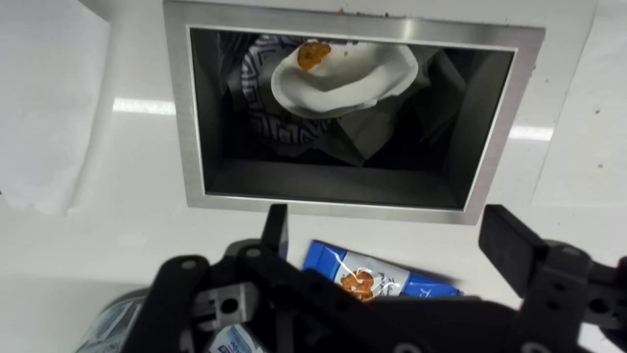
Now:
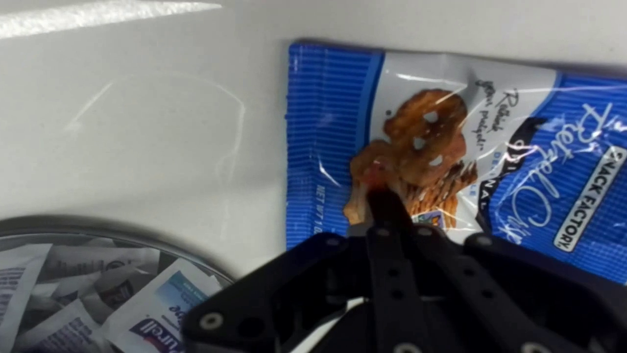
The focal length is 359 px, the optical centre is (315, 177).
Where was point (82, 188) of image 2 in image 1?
hidden
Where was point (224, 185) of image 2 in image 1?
hidden
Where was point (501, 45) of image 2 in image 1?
[383, 265]
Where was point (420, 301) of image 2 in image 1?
on the gripper
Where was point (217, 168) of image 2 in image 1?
hidden
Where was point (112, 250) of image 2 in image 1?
hidden
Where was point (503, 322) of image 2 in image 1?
on the gripper
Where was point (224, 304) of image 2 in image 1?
on the gripper
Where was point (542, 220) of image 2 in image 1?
hidden
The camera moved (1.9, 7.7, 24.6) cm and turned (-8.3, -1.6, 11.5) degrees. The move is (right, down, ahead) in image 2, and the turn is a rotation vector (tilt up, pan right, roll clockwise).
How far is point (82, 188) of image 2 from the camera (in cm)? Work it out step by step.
In image 1: hidden, so can't triangulate
Depth ≈ 17.9 cm
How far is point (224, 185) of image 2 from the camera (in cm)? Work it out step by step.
In image 1: hidden, so can't triangulate
Depth ≈ 18.4 cm
